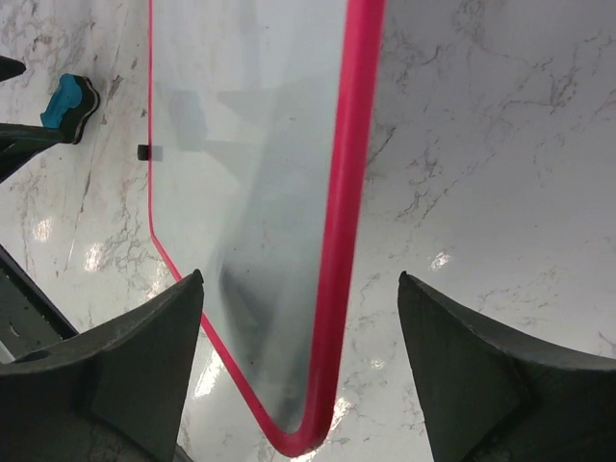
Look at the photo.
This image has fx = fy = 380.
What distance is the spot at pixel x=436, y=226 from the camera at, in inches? Estimated at 9.6 inches.
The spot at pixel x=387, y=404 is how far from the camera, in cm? It's 28.3 centimeters away.
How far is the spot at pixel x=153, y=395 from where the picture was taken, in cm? Roughly 9.9 centimeters.
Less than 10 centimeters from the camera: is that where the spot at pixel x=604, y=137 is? No
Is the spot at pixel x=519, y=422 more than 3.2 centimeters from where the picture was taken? Yes
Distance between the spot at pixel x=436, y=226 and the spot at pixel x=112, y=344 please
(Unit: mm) 207 millimeters
